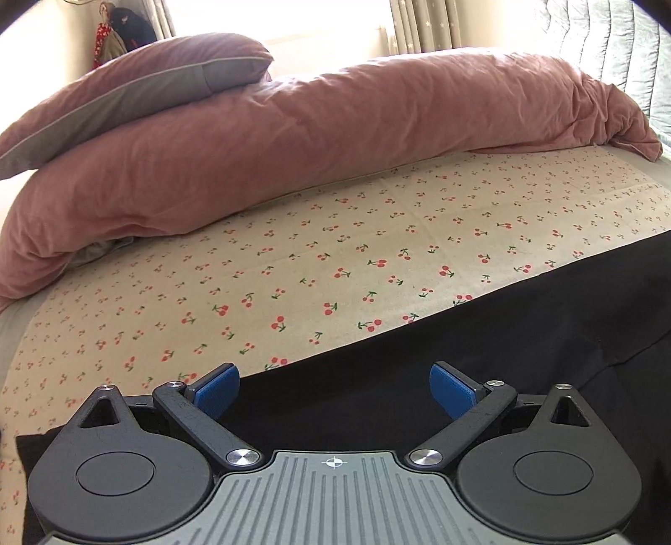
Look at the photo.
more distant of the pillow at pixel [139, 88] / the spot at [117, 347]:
the pillow at pixel [139, 88]
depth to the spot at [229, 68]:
35.8 cm
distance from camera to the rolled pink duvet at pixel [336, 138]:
37.5 cm
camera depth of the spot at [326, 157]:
38.5 cm
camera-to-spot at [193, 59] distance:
33.0 cm
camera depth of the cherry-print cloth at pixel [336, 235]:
33.5 cm
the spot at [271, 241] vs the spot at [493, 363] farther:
the spot at [271, 241]
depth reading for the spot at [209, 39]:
32.4 cm
